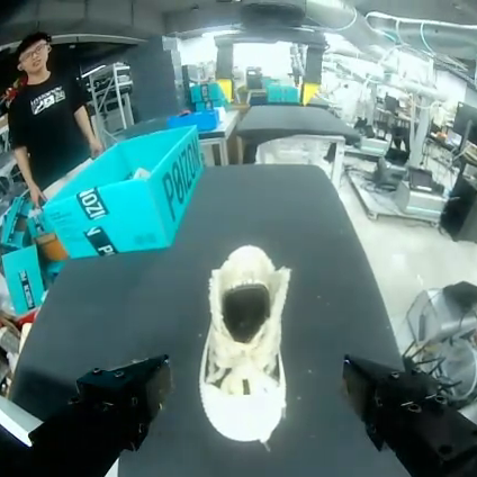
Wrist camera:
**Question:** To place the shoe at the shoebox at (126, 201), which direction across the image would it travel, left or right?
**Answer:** Left

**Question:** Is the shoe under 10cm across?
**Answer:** Yes

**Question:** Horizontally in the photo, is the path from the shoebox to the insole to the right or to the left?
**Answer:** Right

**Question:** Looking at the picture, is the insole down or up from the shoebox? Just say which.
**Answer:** Down

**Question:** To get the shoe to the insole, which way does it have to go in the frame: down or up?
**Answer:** Up

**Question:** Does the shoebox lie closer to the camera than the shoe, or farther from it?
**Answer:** Farther

